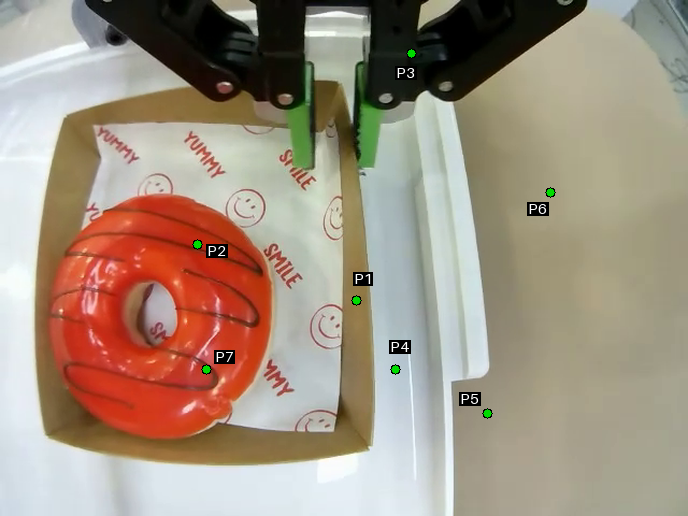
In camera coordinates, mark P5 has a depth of 16.4 centimetres.
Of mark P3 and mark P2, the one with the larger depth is mark P2.
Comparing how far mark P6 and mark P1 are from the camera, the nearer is mark P1.
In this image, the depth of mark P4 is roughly 15.6 centimetres.
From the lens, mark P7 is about 12.1 centimetres away.
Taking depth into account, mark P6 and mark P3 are 14.2 centimetres apart.
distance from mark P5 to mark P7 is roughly 12.7 centimetres
